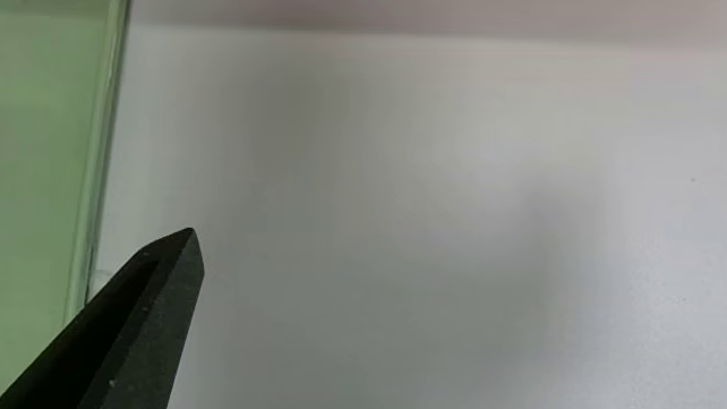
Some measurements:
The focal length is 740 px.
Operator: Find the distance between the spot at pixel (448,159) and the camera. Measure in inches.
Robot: I'd say 9 in.
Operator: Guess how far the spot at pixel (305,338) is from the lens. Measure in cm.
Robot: Roughly 23 cm.
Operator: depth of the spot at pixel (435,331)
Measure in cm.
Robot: Somewhere near 23 cm.
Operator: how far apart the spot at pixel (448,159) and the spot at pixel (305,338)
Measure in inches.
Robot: Somewhere around 3 in.
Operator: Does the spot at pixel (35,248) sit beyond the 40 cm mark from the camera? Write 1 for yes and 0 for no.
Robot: 0
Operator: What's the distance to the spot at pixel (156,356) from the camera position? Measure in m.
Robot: It's roughly 0.10 m from the lens.
